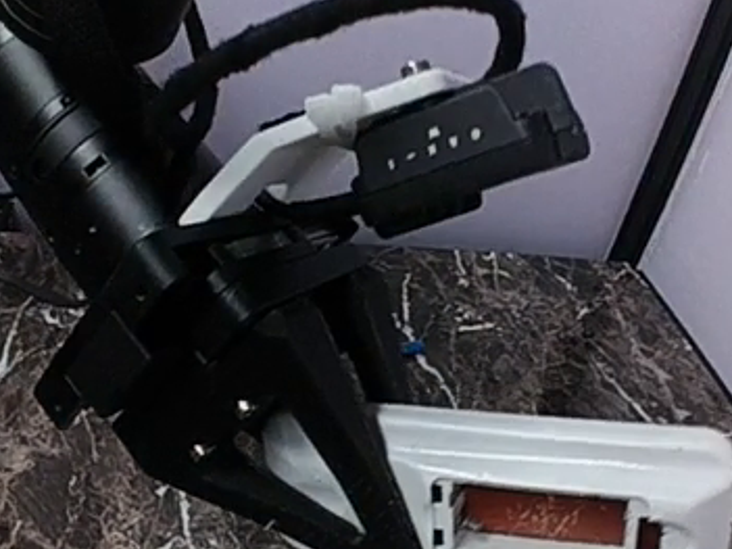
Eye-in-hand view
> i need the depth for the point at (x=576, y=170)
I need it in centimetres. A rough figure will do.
80 centimetres.
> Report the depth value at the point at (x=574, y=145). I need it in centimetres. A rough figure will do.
About 15 centimetres from the camera.
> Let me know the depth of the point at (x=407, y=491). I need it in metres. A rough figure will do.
Maybe 0.18 metres.
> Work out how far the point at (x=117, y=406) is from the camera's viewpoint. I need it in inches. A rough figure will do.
Estimated at 7 inches.
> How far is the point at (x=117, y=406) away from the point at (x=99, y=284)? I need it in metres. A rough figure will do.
Approximately 0.04 metres.
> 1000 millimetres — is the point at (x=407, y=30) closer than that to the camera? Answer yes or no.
yes
